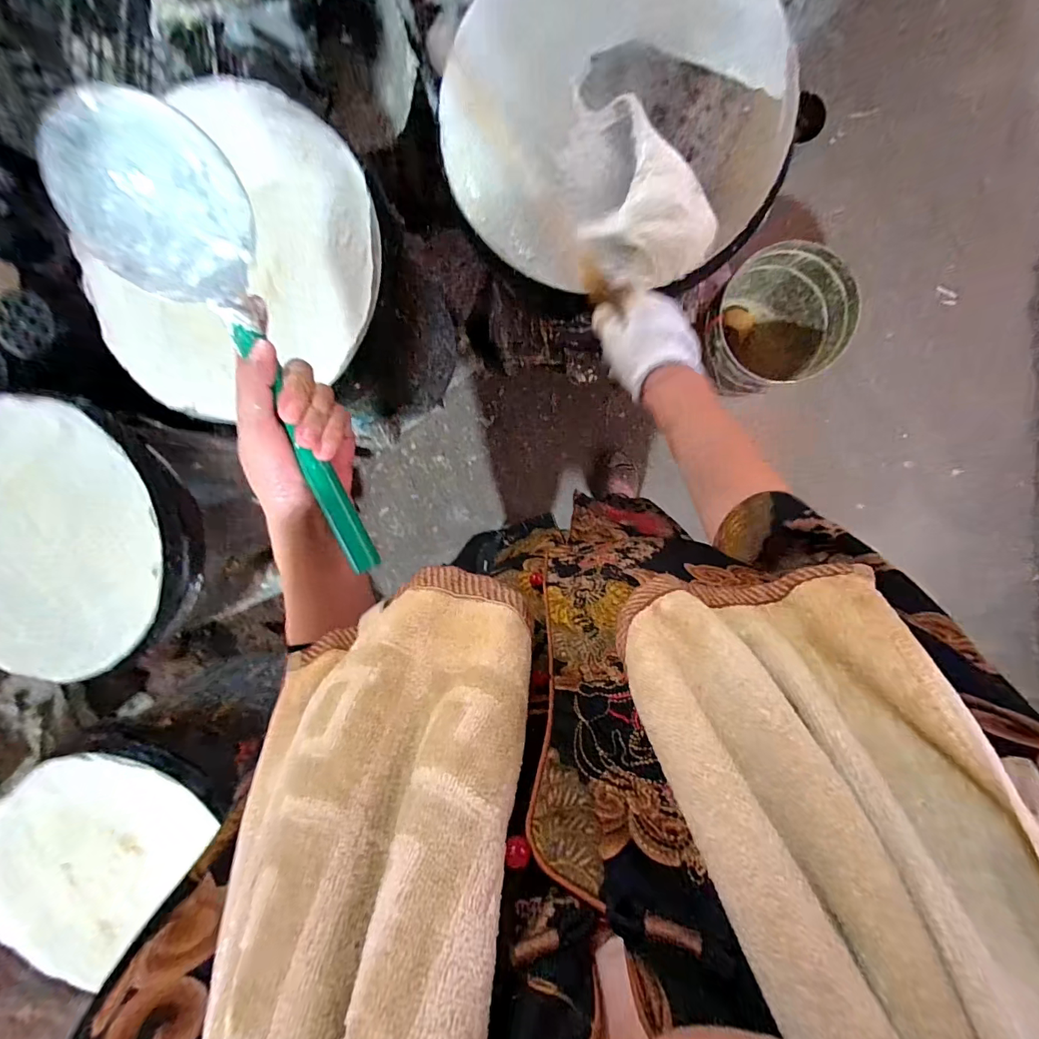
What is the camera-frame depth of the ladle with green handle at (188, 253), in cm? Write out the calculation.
Opposite edges: (37, 153), (380, 561)
Physical span across the line of sight ~ 36.0 cm
Span in the image = sqrt((380 - 37)**2 + (561 - 153)**2) = 533 px
Focal length ~ 450 px
Distance from the camera = focal length * physical span / span in the image = 450 * 36.0 / 533 = 30.4 cm
